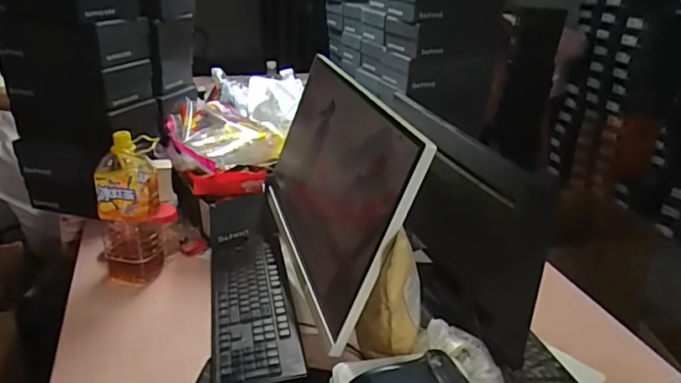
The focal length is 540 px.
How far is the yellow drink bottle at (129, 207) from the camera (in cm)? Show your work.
Endpoints: (124, 130), (133, 284)
True size ≈ 28.2 cm
Apparent size = √((133 - 124)² + (284 - 130)²) = 154 px
Depth = focal length × true size / apparent size = 540 × 28.2 / 154 = 98.9 cm
